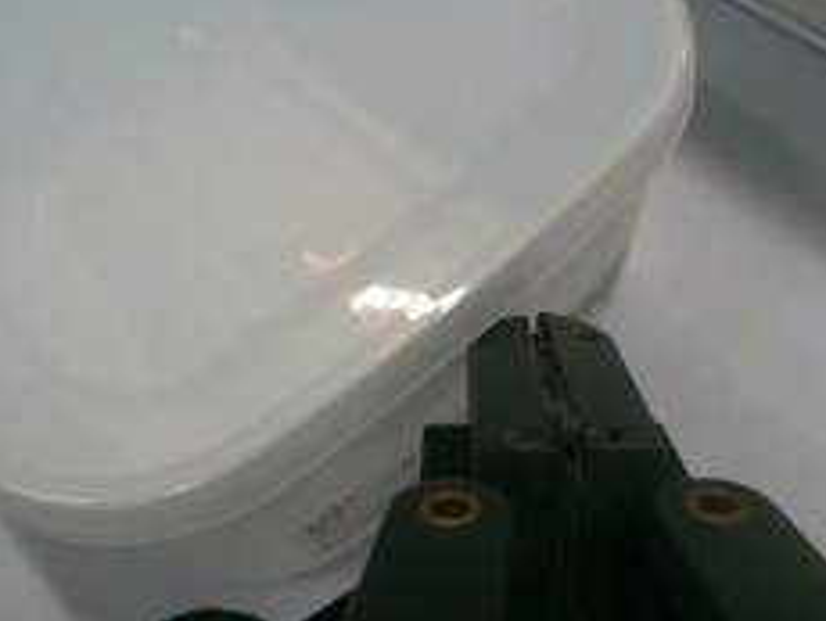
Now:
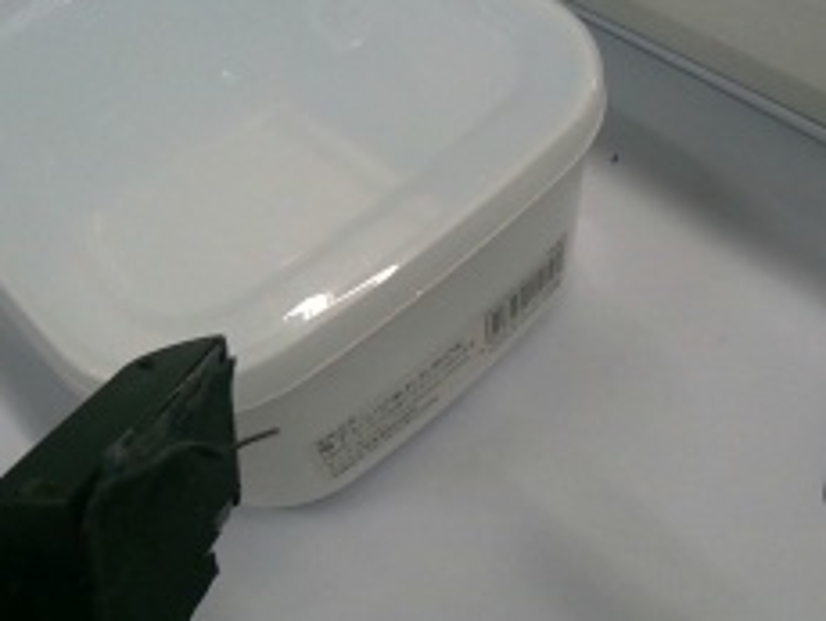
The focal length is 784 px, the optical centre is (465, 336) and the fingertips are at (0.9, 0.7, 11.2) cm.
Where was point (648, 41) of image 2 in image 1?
out of view
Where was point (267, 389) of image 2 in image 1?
[263, 487]
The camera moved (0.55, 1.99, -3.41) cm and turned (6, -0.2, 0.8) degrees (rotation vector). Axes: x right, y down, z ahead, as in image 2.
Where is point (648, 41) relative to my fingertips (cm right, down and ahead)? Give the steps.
Same point in image 1: out of view, so can't triangulate
Estimated depth: about 23.2 cm
Right of the camera = (x - centre x) * depth / focal length = (648 - 465) * 23.2 / 784 = 5.4 cm
Down from the camera = (y - centre y) * depth / focal length = (41 - 336) * 23.2 / 784 = -8.7 cm
From the fingertips = (right, down, depth) - fingertips = (5.4, -8.7, 23.2) - (0.9, 0.7, 11.2) = (4.5, -9.4, 12.0) cm
Between the fingers? no
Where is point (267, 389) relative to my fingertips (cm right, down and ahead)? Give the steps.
Same point in image 1: (263, 487)
Lens distortion: small
With the camera's turn undone = (263, 487) rotated by (-6, 0.2, -0.8) degrees = (263, 577)
Parallax in y = 577 - 389 = 188 px
Pixels from centre = 577 - 336 = 241 px
Depth = (focal length * move down - pixels from centre * move ahead) / parallax = (784 * 1.99 - 241 * (-3.41)) / 188 = (1560.16 - (-821.81)) / 188 = 2381.97 / 188 = 12.7 cm
Right of the camera = (x - centre x) * depth / focal length = (267 - 465) * 12.7 / 784 = -3.2 cm
Down from the camera = (y - centre y) * depth / focal length = (389 - 336) * 12.7 / 784 = 0.9 cm
From the fingertips = (right, down, depth) - fingertips = (-3.2, 0.9, 12.7) - (0.9, 0.7, 11.2) = (-4.1, 0.2, 1.5) cm
Between the fingers? maybe
